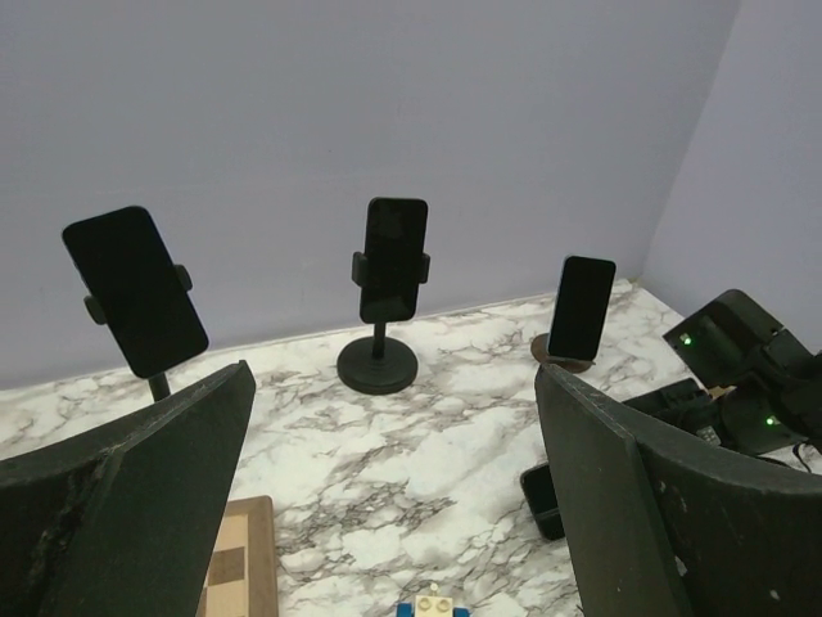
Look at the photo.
End to end, the dark phone @ (586, 283) spans about 14 centimeters.
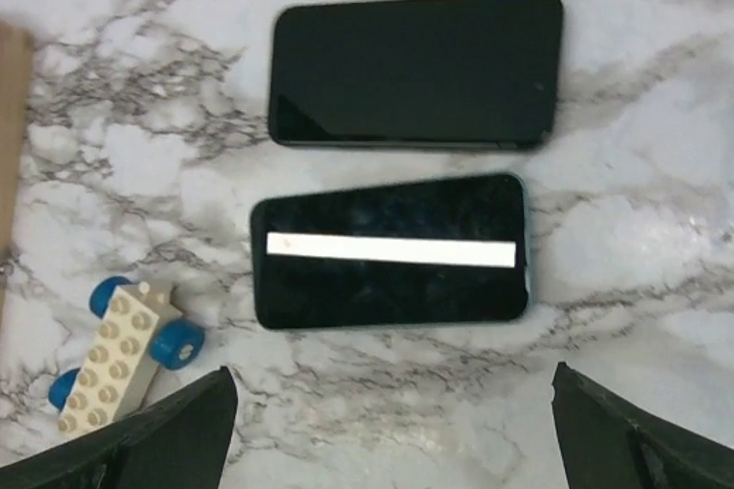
End to end, the phone @ (441, 71) spans about 14 centimeters.
